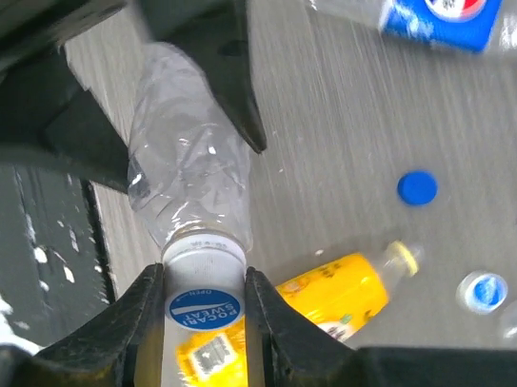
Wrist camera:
Question: Do we move right or left to line up with the blue-and-white bottle cap near (484, 285)?
Options: left | right
Answer: right

Question: In the left-right direction, how far is the plain blue cap near (416, 184) from the fingers?
Options: right by 17.2 cm | left by 17.2 cm
Answer: right by 17.2 cm

Question: Tell me how far the end effector's fingertips are from the white cap near (203, 257).
Answer: 1.4 cm

Question: Project the fingertip-to-plain blue cap near (416, 184) vector onto the approach axis: how long is it?
Options: 7.9 cm | 35.6 cm | 16.8 cm
Answer: 16.8 cm

Question: How much more forward travel do the fingers need to be level with the blue-and-white bottle cap near (484, 285)?
Options: 6.5 cm | 9.9 cm
Answer: 9.9 cm

